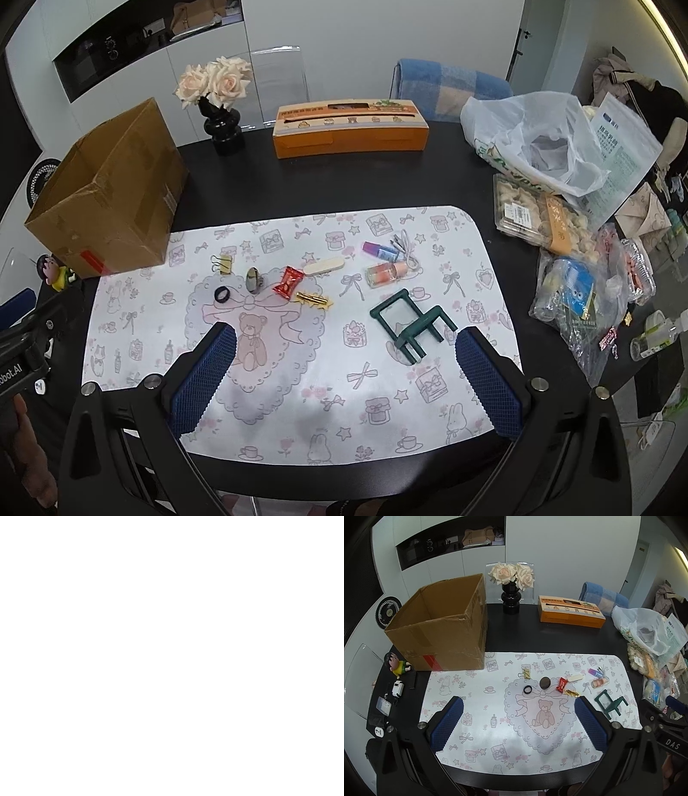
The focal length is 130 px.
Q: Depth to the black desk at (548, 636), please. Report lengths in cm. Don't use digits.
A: Fifty-three centimetres
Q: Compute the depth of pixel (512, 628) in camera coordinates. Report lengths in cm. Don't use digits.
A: Fifty-five centimetres
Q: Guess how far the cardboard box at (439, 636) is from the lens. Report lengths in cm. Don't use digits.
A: Twenty-eight centimetres
